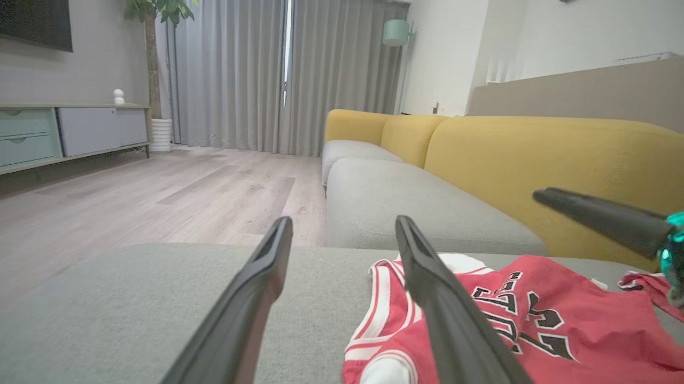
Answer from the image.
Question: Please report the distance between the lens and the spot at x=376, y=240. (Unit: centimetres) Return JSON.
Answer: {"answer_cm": 62.4}

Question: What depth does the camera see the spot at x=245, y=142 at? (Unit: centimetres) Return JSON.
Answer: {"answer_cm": 354.5}

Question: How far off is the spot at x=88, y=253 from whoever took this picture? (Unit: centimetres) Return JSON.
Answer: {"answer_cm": 95.4}

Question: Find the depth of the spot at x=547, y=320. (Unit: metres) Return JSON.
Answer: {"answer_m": 0.287}

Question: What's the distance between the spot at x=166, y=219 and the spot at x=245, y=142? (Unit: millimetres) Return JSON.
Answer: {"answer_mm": 2450}

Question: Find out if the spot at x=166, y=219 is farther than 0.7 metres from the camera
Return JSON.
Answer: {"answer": true}

